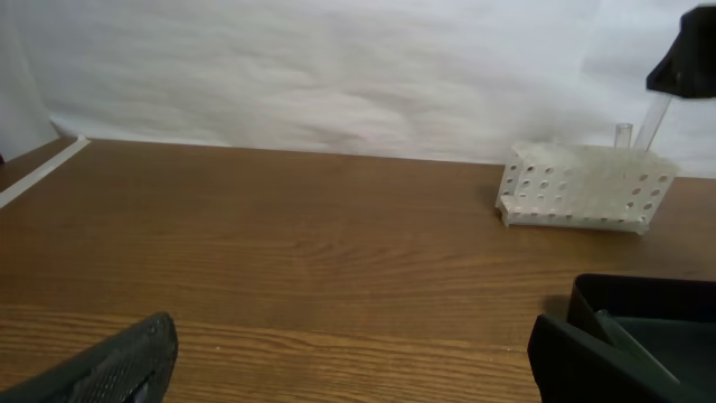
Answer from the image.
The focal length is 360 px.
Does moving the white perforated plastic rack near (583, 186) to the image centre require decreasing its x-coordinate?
Yes.
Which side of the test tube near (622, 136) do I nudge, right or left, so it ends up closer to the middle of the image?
Right.
